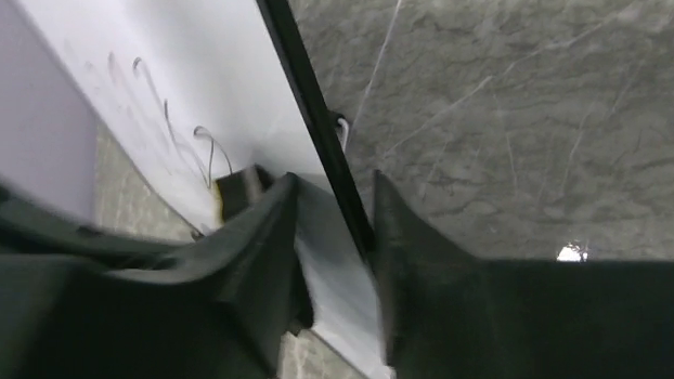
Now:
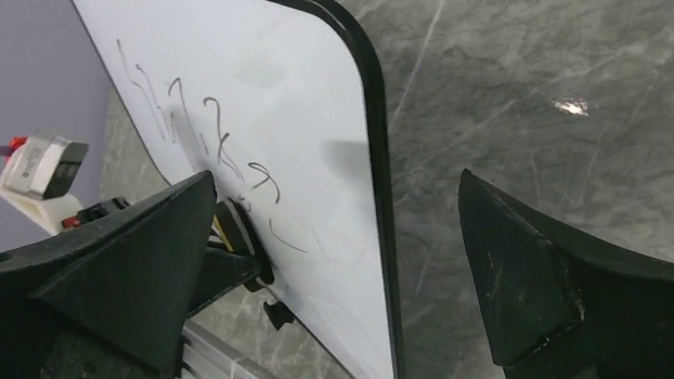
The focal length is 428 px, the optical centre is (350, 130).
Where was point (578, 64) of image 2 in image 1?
[560, 34]
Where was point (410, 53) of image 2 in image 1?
[379, 25]
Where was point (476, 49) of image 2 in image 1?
[448, 18]
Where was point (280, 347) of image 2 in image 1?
hidden
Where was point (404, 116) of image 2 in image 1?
[375, 95]
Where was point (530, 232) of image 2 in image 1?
on the gripper
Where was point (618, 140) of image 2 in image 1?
[604, 123]
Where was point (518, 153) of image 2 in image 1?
[494, 137]
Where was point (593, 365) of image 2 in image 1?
on the gripper
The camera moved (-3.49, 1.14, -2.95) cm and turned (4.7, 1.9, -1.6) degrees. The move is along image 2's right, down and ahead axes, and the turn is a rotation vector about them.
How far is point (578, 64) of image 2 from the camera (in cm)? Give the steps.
Match in image 1: (560, 34)
Lens distortion: small
Without the rotation = (560, 34) rotated by (-4.7, -1.9, 1.6) degrees = (542, 77)
Shift in x = 542 - 578 = -36 px
Pixels from centre = 542 - 350 = 192 px
Depth = (focal length * move right - pixels from centre * move ahead) / shift = (428 * (-3.49) - 192 * (-2.95)) / (-36) = (-1493.72 - (-566.4)) / (-36) = -927.32 / (-36) = 25.8 cm
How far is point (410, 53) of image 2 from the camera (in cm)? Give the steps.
Match in image 1: (379, 25)
Lens distortion: small
Without the rotation = (379, 25) rotated by (-4.7, -1.9, 1.6) degrees = (367, 62)
Shift in x = 367 - 410 = -43 px
Pixels from centre = 367 - 350 = 17 px
Depth = (focal length * move right - pixels from centre * move ahead) / shift = (428 * (-3.49) - 17 * (-2.95)) / (-43) = (-1493.72 - (-50.15)) / (-43) = -1443.57 / (-43) = 33.6 cm
